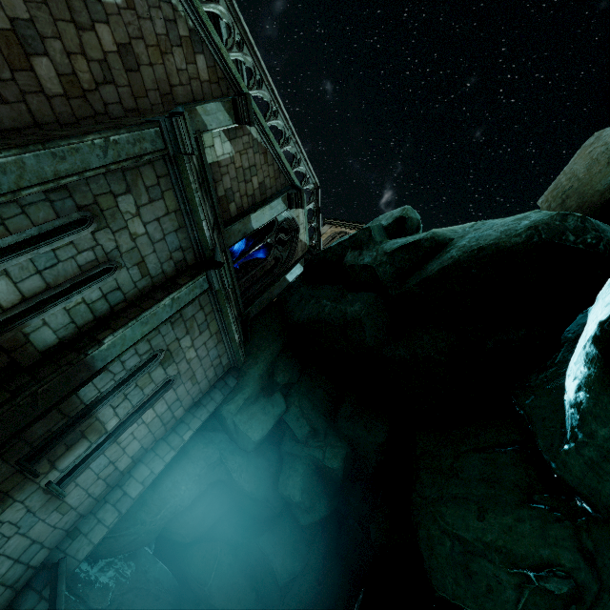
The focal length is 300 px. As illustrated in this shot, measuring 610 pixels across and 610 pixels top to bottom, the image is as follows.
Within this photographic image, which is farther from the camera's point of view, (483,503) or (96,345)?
(483,503)

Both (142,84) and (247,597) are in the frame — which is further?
(247,597)

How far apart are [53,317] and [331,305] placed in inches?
268

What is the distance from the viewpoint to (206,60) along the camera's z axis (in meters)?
7.64

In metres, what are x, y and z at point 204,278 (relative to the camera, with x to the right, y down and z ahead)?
(-2.42, -0.63, 7.34)

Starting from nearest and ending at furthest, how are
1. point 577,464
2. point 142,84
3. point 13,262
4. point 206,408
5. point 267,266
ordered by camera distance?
1. point 13,262
2. point 577,464
3. point 142,84
4. point 206,408
5. point 267,266

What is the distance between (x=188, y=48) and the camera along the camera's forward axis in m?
7.15

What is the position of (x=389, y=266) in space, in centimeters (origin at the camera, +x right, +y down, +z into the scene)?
(242, -111, 877)

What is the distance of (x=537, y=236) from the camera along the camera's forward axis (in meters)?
6.31

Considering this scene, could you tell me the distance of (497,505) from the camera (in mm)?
6590

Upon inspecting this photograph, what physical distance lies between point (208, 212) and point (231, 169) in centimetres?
227

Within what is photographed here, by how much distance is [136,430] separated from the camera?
291 inches

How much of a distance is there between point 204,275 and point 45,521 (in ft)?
19.0

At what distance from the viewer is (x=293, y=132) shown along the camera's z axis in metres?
11.2

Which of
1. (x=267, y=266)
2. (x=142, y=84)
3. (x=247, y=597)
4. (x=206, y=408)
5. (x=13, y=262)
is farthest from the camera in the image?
(x=267, y=266)

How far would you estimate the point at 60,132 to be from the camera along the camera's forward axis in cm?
473

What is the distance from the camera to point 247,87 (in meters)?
8.93

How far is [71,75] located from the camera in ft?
17.8

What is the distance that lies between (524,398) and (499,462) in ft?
5.38

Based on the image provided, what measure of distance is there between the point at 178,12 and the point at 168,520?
12.8 metres

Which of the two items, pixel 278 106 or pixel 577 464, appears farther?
pixel 278 106

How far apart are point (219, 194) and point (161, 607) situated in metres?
13.9

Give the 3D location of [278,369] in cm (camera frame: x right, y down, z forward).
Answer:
(-91, 224, 1060)
